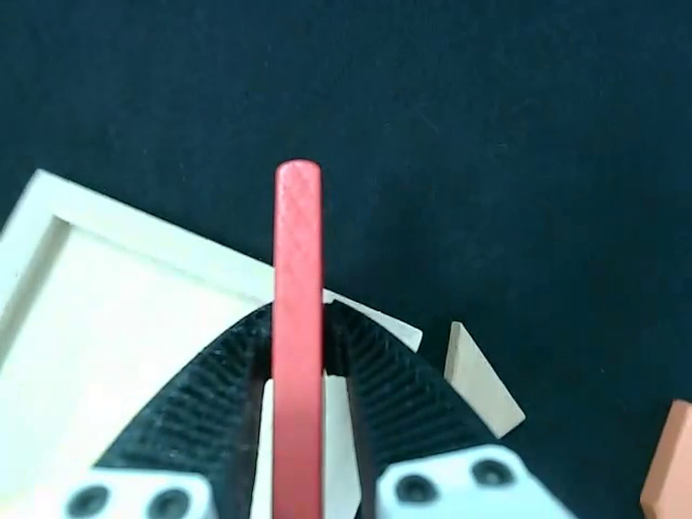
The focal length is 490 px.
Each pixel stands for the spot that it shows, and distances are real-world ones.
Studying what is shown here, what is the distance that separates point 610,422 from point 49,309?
181 mm

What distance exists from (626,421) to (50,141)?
207 millimetres

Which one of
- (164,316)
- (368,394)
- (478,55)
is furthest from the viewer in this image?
(478,55)

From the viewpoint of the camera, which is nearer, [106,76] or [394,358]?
[394,358]

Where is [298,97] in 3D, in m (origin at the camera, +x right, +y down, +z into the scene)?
(-0.014, -0.052, 0.164)

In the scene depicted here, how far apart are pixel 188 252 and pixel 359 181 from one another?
0.194 ft

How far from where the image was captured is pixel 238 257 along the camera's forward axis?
152 millimetres

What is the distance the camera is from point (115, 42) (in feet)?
0.528

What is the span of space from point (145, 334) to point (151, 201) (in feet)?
0.136

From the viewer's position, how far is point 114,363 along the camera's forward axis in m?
0.148

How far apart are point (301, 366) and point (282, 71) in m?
0.106

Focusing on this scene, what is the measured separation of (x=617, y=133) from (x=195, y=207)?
14.8cm

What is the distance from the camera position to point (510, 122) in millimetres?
170

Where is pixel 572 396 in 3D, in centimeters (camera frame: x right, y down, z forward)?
(7.6, 4.7, 16.1)

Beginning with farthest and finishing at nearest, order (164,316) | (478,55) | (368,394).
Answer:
1. (478,55)
2. (164,316)
3. (368,394)

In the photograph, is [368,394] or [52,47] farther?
[52,47]

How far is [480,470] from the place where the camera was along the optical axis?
78 mm

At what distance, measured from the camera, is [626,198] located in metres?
0.171

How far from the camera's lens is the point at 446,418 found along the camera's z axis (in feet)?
0.294

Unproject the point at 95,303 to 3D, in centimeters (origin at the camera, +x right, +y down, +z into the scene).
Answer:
(-7.4, 1.6, 14.9)

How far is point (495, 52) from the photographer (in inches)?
6.80

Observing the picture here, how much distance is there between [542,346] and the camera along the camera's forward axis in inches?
6.39

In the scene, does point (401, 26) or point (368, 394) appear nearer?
point (368, 394)
